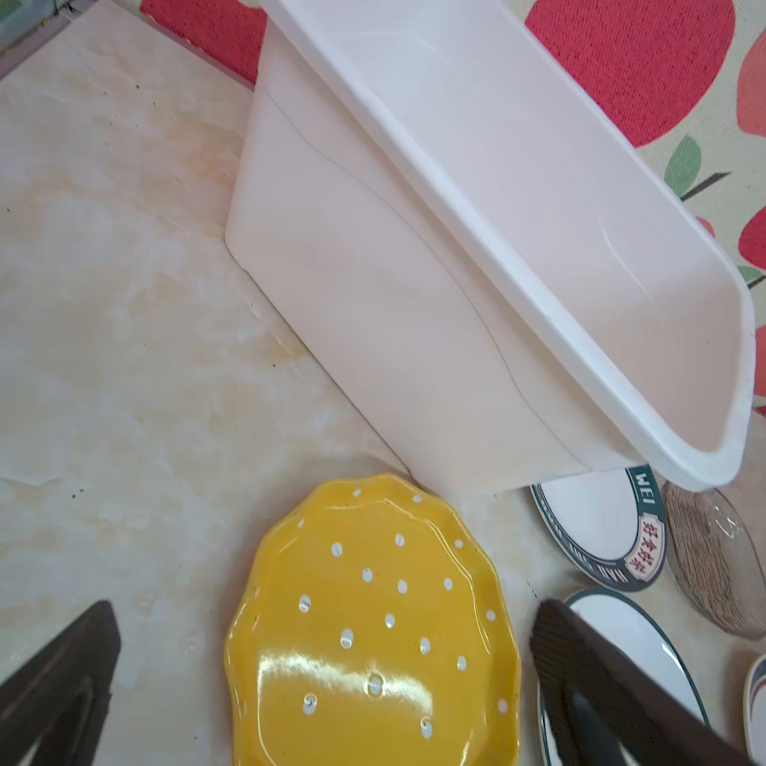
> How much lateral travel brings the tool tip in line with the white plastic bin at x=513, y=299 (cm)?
8.2 centimetres to the right.
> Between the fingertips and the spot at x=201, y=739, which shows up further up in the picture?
The fingertips.
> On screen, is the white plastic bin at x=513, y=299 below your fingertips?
No.
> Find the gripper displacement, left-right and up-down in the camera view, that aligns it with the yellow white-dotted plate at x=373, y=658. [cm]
2.7 centimetres to the right; 17.7 centimetres down.
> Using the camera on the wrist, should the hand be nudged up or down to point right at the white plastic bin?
Up.
